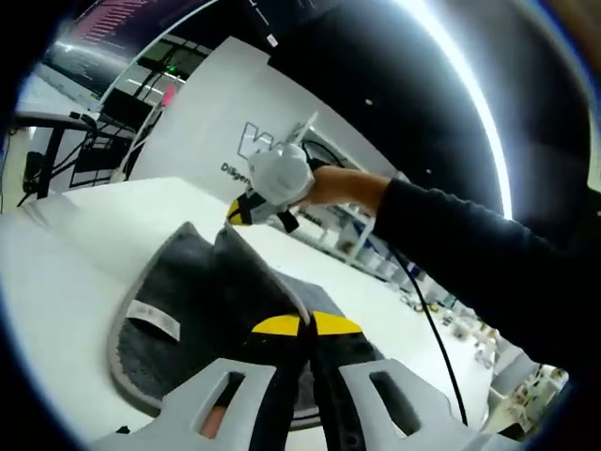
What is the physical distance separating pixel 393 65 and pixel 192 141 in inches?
101.22

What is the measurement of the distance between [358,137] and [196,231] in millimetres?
3249

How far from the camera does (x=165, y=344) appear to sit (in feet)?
0.376

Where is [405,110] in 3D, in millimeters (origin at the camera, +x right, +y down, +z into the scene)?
(1362, -1548, 2113)

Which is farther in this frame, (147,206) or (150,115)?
(150,115)

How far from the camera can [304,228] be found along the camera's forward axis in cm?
266.1

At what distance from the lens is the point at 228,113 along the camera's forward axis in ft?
7.222

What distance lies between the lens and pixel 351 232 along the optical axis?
3.413 meters

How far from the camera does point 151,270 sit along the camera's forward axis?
0.187 meters

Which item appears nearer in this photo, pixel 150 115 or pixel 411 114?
pixel 150 115

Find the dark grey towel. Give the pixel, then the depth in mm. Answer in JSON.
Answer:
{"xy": [202, 296], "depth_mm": 213}

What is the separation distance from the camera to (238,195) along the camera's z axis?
2.579 m

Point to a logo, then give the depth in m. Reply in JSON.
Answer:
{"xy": [252, 143], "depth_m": 2.474}

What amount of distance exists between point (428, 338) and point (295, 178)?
745 mm

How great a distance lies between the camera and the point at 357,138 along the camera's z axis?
3.022m

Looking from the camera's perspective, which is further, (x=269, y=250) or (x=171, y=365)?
(x=269, y=250)

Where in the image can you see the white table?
(66, 235)

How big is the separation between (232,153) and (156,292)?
2.588 metres

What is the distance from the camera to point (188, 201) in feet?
1.897

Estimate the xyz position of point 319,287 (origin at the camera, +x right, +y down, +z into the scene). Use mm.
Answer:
(40, 161, 503)
